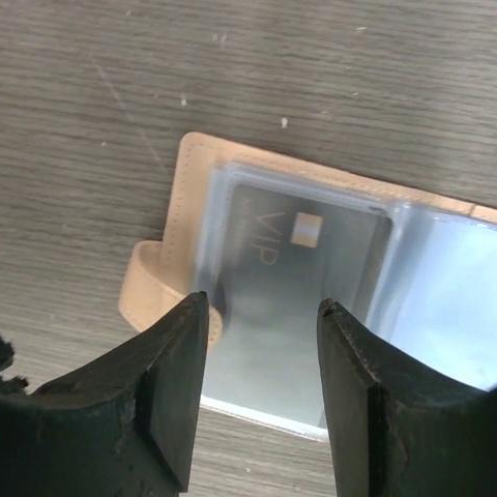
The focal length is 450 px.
(1) What is the lateral distance, with direction, from the gripper tips to the tan cover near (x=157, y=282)?
Solution: left 3.7 centimetres
(2) Could you estimate how far the card holder near (x=496, y=292) is from the fingertips of the gripper?
Solution: around 7.9 centimetres
(3) Would the gripper still be short of the tan cover after advancing 3 centimetres in the direction it points?
Solution: no
